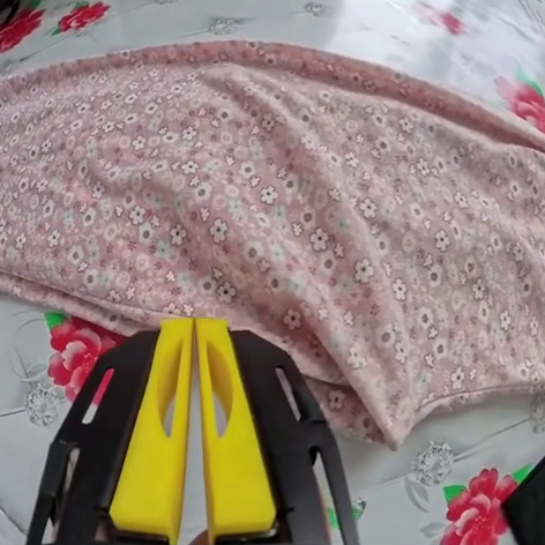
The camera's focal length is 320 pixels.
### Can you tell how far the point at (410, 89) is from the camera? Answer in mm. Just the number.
306

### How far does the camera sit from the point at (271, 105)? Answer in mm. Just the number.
285

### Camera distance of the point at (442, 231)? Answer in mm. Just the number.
267

